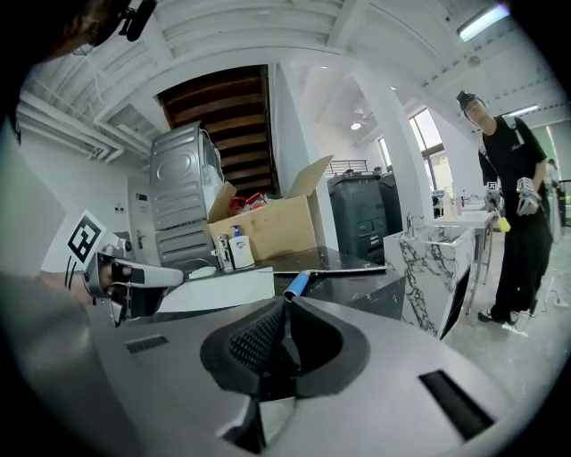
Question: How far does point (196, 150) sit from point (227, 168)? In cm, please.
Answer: The estimated distance from point (196, 150) to point (227, 168) is 122.8 cm.

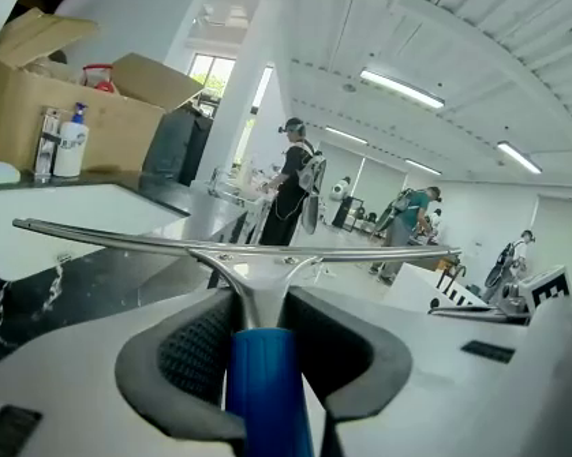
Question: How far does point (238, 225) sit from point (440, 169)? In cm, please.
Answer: The estimated distance from point (238, 225) to point (440, 169) is 550.3 cm.

